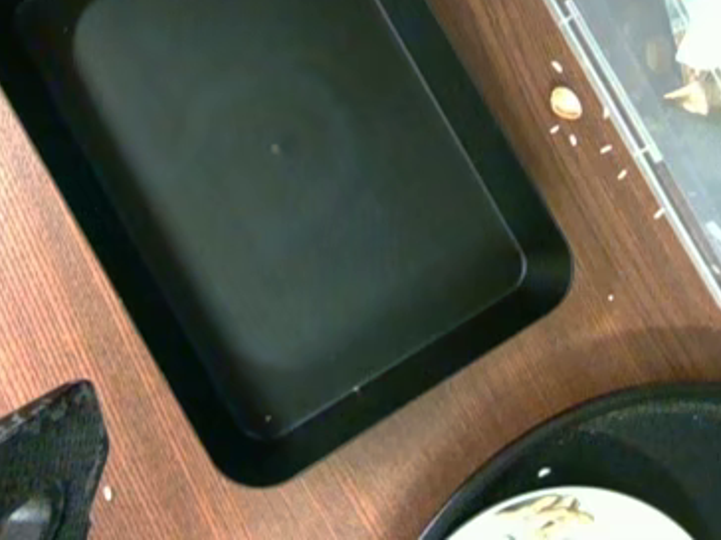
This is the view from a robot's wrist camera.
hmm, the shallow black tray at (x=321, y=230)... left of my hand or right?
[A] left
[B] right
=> A
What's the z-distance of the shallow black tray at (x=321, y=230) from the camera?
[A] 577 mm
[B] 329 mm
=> B
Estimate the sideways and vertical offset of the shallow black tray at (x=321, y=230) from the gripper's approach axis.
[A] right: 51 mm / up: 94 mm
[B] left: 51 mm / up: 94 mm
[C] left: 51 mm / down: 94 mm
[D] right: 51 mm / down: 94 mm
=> C
